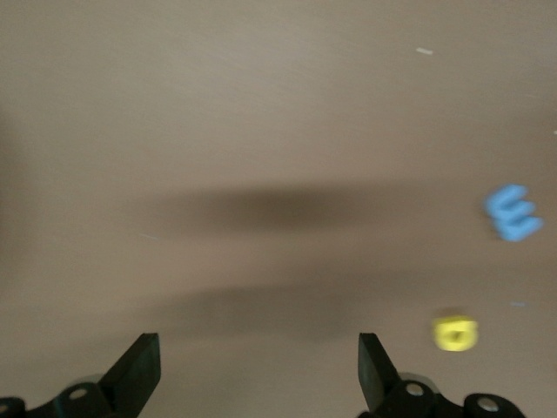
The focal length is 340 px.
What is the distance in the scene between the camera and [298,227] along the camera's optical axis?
0.23 m

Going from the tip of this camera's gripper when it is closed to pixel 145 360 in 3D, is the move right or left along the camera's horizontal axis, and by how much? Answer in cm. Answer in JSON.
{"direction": "left", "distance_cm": 4.4}

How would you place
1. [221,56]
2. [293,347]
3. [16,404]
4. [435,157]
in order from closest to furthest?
[16,404], [221,56], [435,157], [293,347]

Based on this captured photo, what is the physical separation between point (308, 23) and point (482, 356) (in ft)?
0.90

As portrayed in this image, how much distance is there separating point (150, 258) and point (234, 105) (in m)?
0.12

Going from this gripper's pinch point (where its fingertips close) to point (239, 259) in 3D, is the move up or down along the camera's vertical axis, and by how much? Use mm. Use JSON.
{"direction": "up", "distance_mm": 30}

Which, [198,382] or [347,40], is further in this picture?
[198,382]

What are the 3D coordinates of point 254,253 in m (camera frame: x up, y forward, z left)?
(-0.028, 0.232, 0.018)

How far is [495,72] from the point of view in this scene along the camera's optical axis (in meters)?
0.21

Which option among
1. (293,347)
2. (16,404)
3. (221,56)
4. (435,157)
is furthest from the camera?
(293,347)

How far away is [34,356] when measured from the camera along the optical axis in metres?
0.24

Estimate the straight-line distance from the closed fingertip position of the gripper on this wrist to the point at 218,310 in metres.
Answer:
0.08

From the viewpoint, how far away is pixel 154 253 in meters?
0.23

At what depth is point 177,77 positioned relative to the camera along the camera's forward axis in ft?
0.67

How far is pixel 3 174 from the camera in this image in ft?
0.69

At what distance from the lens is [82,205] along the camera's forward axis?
21.8cm

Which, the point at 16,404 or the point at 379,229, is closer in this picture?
the point at 16,404

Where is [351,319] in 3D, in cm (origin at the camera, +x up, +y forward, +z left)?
(-7.8, 24.8, -5.2)

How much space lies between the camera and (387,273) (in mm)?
242

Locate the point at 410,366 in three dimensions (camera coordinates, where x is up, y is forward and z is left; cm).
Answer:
(-12.0, 26.1, -10.1)

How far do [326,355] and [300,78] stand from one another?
7.78 inches

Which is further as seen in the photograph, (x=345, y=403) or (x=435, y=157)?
(x=345, y=403)

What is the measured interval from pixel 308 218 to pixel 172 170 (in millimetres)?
94

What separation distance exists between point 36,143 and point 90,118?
0.04 metres

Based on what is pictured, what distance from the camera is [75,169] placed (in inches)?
8.36

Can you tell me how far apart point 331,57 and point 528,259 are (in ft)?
0.67

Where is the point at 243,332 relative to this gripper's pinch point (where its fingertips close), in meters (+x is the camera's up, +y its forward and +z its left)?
(-0.025, 0.081, 0.017)
